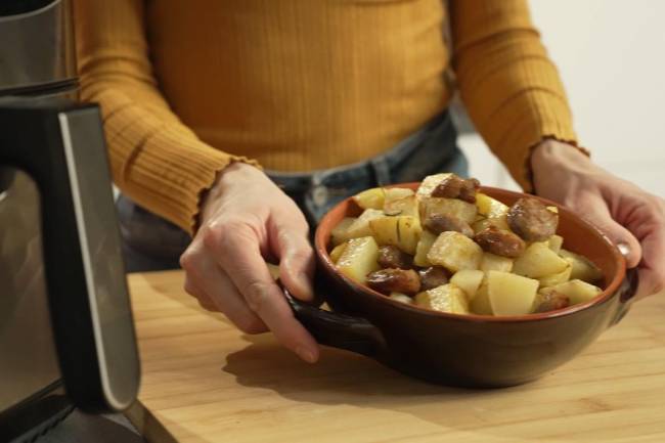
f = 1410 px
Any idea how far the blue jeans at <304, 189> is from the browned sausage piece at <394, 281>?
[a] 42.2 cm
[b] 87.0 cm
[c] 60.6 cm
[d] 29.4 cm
[a]
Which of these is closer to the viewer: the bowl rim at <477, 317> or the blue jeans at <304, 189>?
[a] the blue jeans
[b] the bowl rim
[b]
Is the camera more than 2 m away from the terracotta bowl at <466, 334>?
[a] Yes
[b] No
[b]
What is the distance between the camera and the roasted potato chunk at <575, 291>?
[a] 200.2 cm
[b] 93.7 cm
[b]
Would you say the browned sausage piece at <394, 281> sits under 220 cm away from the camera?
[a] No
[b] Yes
[b]
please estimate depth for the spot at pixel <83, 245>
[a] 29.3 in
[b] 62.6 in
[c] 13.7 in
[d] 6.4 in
[a]
